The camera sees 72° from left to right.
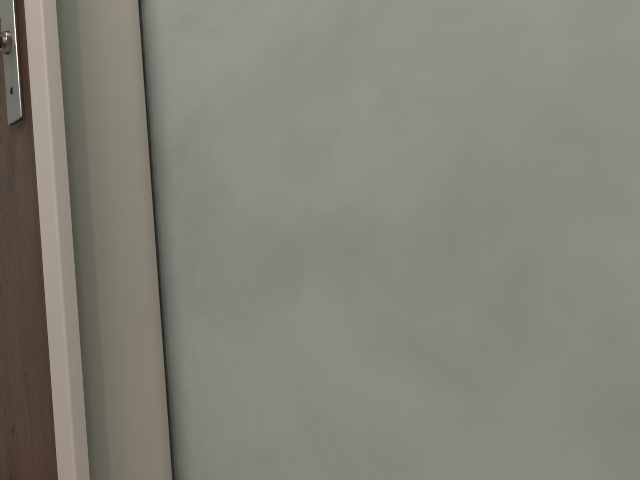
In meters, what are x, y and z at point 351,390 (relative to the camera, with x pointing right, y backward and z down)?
(0.026, -0.370, 0.126)

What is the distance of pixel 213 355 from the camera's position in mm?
481

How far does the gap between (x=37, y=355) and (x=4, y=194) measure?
0.673 ft

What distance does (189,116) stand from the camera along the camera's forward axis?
1.603 feet

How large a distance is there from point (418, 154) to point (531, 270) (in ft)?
0.366

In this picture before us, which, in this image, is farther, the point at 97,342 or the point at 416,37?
the point at 97,342

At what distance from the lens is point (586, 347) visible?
0.264 metres

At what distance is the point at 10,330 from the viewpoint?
0.556m

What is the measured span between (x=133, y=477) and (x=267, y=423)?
0.189m

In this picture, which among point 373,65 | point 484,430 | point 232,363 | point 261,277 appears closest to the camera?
point 484,430

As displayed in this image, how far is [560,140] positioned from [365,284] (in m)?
0.171

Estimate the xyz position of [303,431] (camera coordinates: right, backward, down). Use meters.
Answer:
(-0.015, -0.405, 0.175)

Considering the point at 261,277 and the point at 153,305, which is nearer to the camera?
the point at 261,277

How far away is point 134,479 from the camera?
0.495 metres

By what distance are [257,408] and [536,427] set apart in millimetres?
261

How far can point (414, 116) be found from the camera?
0.325 metres

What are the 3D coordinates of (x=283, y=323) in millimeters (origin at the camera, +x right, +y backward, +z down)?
(-34, -415, 78)

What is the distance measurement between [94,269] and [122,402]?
0.495ft

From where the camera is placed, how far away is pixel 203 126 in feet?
1.557

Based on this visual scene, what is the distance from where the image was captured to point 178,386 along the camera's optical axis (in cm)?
52.4

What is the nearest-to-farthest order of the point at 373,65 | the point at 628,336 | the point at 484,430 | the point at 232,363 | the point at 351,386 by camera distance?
1. the point at 628,336
2. the point at 484,430
3. the point at 373,65
4. the point at 351,386
5. the point at 232,363

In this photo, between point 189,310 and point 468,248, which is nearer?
point 468,248

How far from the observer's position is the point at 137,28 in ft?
1.738
